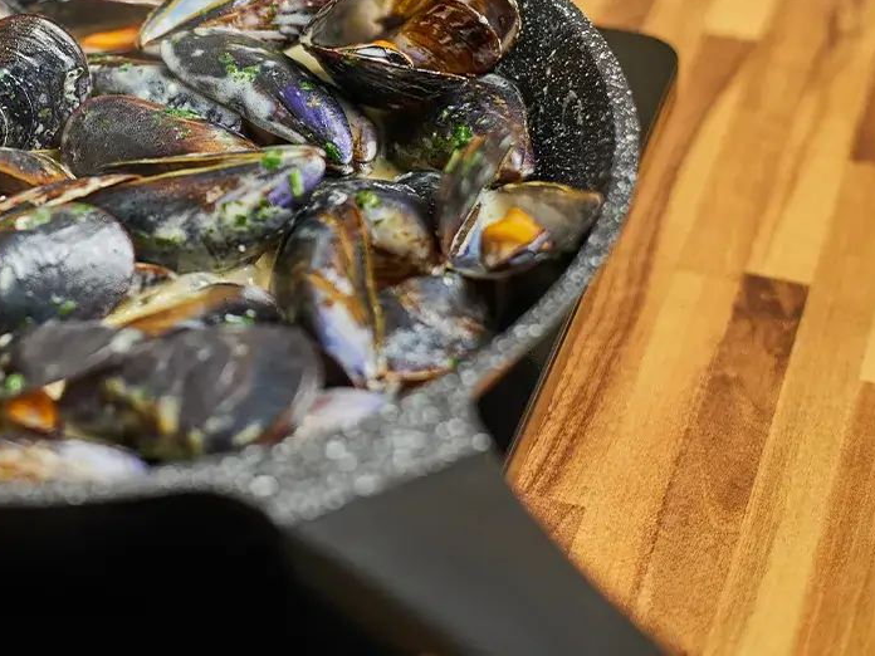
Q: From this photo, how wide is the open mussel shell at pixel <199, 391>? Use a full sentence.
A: A gripper closing on the open mussel shell at pixel <199, 391> needs an opening of about 27 mm.
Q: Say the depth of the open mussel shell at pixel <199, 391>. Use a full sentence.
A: Seen from the camera, the open mussel shell at pixel <199, 391> lies at a depth of 474 mm.
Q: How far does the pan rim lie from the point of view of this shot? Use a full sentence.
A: Measured from the camera, the pan rim is 455 mm away.
